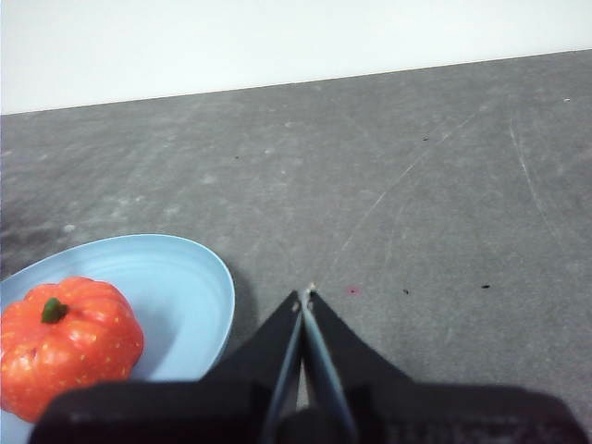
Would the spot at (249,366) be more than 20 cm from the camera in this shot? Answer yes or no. No
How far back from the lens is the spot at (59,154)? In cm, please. 58.0
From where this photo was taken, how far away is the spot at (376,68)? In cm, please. 71.6
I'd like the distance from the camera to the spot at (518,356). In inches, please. 9.3
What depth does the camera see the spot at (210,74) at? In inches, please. 28.9
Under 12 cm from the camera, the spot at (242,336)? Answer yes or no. No
